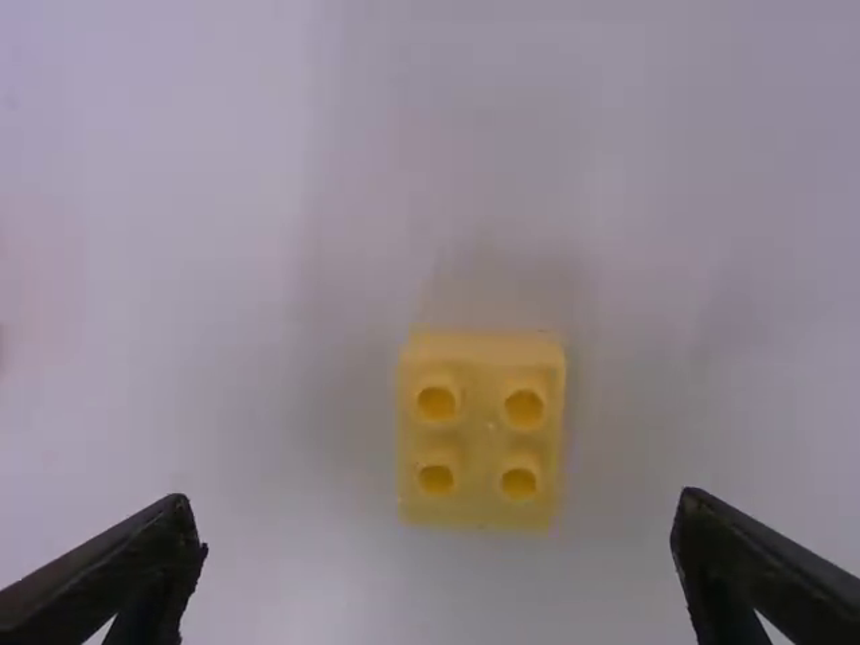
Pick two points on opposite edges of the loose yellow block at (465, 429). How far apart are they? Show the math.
Physical size ≈ 3.1 cm
Endpoints: (397, 427), (561, 433)
Size in pixels = √((561 − 397)² + (433 − 427)²) = 164 px
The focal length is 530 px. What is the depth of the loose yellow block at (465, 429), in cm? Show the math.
Depth = focal length × physical size / size in pixels = 530 × 3.1 / 164 = 10.0 cm
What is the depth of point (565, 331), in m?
0.115
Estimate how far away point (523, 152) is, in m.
0.105
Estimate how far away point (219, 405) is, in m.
0.129
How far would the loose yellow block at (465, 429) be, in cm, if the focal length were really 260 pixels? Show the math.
Depth = focal length × physical size / size in pixels = 260 × 3.1 / 164 = 4.9 cm
